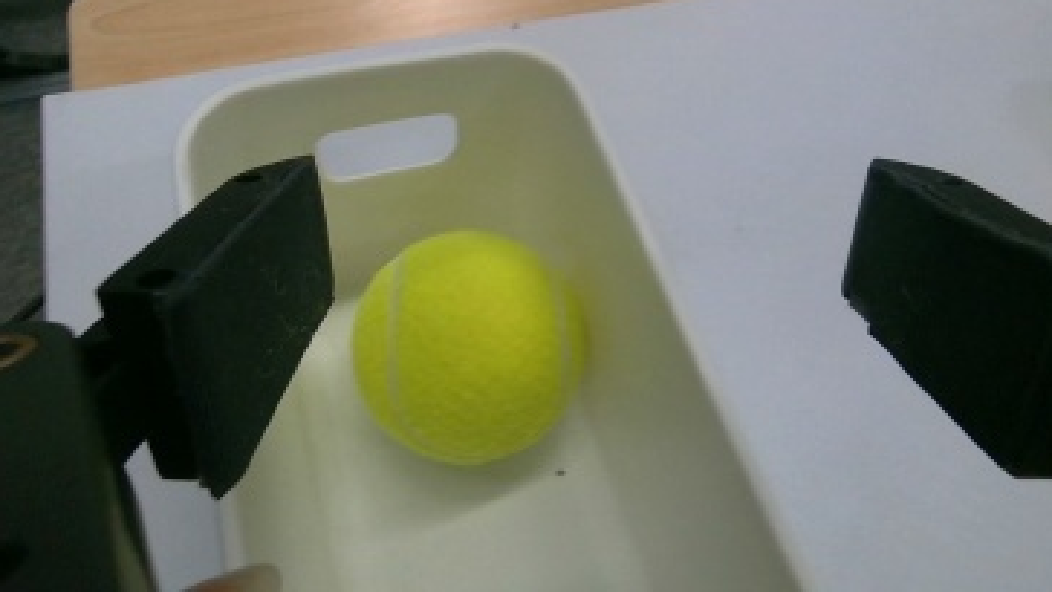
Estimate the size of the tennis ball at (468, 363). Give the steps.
True span ≈ 6.9 cm
Endpoints: (468, 232), (468, 463)
Span in pixels = 463 − 232 = 231 px
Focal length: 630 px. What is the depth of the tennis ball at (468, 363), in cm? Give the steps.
Depth = focal length × true span ÷ span in pixels = 630 × 6.9 ÷ 231 = 18.8 cm
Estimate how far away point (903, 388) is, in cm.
23.5
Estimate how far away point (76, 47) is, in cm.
28.9
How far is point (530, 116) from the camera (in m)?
0.178
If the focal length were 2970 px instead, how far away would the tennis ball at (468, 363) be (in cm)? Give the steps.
Depth = focal length × true span ÷ span in pixels = 2970 × 6.9 ÷ 231 = 88.7 cm
